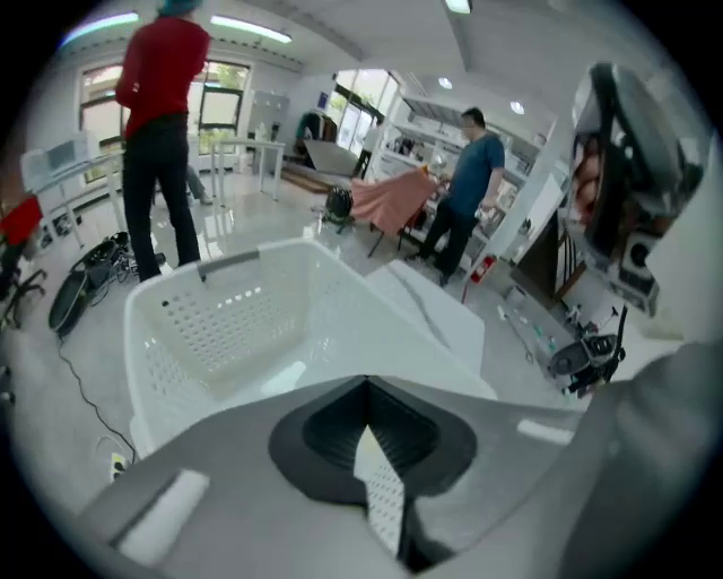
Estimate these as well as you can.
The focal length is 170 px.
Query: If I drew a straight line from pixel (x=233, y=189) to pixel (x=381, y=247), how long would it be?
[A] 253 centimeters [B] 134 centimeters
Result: [A] 253 centimeters
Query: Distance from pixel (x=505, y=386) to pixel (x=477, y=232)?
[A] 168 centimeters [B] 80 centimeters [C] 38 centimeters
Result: [A] 168 centimeters
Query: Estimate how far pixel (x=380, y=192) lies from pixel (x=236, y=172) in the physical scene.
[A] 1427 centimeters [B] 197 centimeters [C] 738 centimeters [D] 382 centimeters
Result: [D] 382 centimeters
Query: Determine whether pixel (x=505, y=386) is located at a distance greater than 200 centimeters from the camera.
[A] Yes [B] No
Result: [B] No
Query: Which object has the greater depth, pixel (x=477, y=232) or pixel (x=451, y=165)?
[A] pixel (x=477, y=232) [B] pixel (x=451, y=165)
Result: [A] pixel (x=477, y=232)
